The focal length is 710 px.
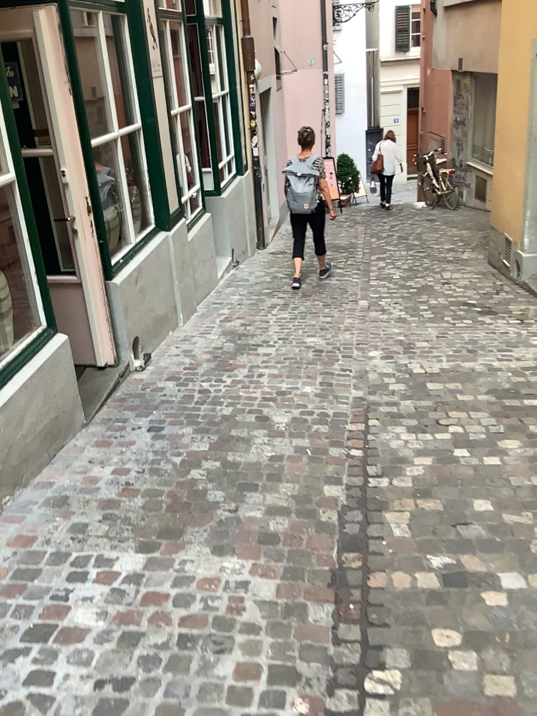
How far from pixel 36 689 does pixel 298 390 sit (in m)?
2.48

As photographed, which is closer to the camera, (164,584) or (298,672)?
(298,672)

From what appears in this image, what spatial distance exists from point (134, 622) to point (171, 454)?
1.22 metres

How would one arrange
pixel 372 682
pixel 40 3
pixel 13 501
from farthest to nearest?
pixel 40 3 > pixel 13 501 > pixel 372 682

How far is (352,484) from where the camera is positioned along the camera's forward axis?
122 inches

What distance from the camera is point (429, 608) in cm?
228

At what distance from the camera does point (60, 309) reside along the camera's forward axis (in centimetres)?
440

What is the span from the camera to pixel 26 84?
3.47 m

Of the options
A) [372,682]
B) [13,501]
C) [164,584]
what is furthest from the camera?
[13,501]

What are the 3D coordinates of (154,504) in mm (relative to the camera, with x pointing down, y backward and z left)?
(603, -2939, 470)

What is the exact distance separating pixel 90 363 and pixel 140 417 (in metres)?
0.81

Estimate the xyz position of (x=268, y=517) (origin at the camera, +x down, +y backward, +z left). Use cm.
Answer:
(64, -284, 0)

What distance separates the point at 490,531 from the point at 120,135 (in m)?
3.44

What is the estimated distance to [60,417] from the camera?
11.4ft

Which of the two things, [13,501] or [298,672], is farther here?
[13,501]

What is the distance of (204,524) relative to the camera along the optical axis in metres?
2.79

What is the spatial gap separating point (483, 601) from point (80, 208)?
3.06 m

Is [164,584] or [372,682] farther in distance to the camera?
[164,584]

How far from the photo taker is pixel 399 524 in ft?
9.09

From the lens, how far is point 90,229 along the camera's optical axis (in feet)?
14.0

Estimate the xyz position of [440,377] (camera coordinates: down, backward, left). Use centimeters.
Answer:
(12, -437, -105)

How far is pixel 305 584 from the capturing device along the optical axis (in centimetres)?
242

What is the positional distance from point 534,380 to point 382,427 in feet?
3.89
